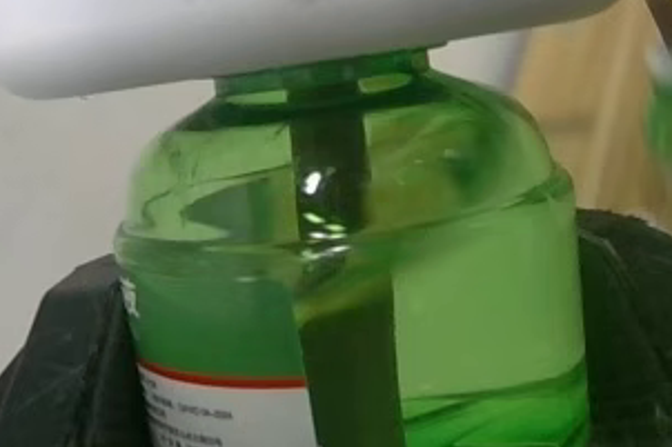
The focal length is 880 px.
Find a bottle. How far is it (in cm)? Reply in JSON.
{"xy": [350, 256], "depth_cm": 6.8}
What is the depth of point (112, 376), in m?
0.074
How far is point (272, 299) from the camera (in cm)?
6.8
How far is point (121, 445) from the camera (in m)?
0.073
